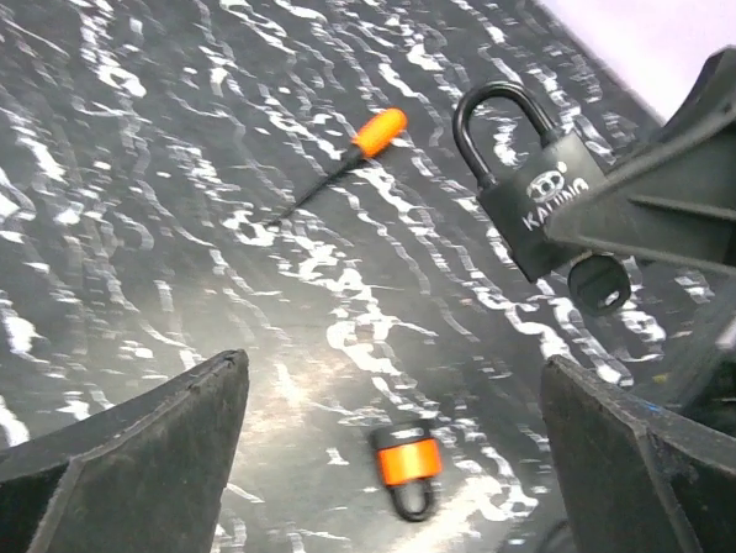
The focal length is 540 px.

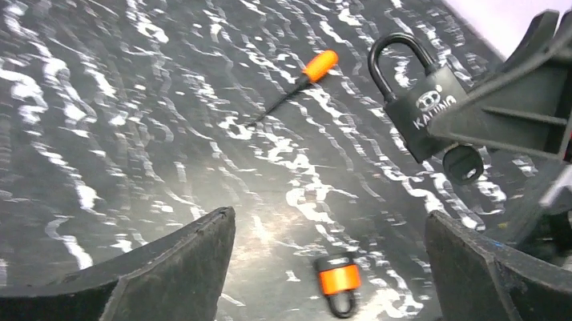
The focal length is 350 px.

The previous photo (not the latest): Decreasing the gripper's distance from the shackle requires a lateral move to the right.
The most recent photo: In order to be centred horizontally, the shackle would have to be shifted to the left.
